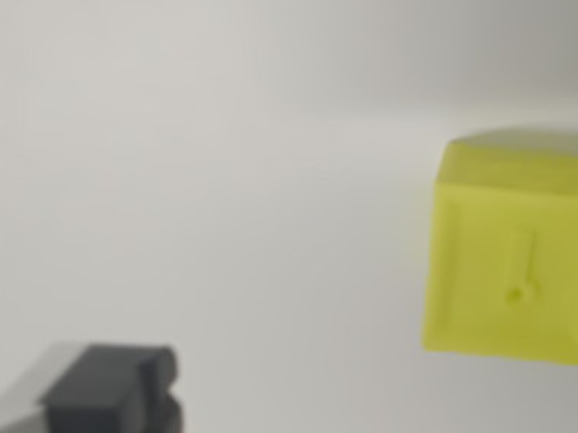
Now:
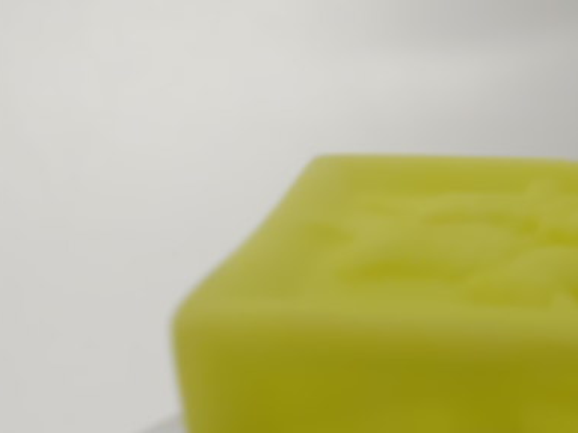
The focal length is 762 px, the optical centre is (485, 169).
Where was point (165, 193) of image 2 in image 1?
[106, 323]
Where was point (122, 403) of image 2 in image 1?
out of view
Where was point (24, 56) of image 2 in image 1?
out of view
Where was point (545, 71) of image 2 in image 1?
out of view
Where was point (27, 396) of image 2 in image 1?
out of view
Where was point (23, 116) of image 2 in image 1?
out of view
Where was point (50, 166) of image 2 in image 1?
out of view
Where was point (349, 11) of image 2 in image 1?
[348, 125]
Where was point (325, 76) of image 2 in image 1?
[312, 198]
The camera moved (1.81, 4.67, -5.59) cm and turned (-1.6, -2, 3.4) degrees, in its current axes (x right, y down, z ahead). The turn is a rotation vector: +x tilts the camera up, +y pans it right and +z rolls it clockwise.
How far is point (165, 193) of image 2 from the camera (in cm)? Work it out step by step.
In image 1: (106, 323)
Lens distortion: small
Without the rotation = (106, 323) rotated by (1.6, 2, -3.4) degrees = (149, 320)
Shift in y = 320 - 193 = 127 px
Pixels from centre = 320 - 169 = 151 px
Depth = (focal length * move down - pixels from centre * move ahead) / shift = (762 * 4.67 - 151 * (-5.59)) / 127 = (3558.54 - (-844.09)) / 127 = 4402.63 / 127 = 34.7 cm
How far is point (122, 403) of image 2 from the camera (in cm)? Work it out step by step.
In image 1: out of view, so can't triangulate
Depth by eye ~ 38.7 cm
